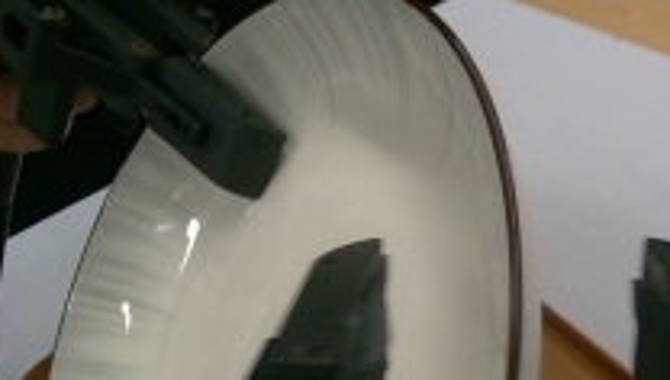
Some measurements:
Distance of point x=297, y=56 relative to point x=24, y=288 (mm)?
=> 413 mm
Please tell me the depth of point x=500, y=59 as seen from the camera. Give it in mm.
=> 565 mm
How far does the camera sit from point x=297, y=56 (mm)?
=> 209 mm
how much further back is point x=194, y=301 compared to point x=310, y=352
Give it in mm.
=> 158 mm
